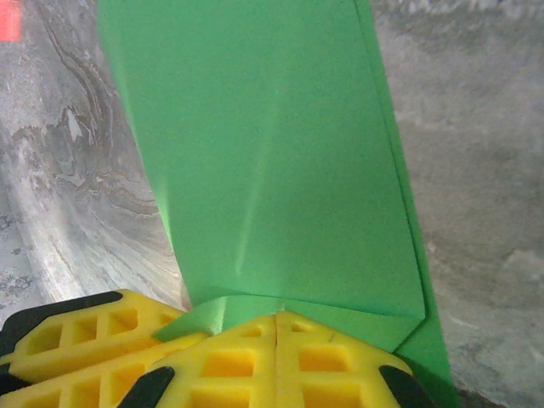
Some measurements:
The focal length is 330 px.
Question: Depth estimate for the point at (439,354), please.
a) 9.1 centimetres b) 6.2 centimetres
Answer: b

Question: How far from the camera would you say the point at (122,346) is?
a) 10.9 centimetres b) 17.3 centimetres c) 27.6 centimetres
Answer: a

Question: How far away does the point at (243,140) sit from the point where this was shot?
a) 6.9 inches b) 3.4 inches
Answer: b

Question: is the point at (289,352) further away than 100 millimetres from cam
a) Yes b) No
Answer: b

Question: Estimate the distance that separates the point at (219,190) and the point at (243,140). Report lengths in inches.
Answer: 0.8 inches

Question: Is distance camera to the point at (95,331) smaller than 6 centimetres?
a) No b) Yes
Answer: a

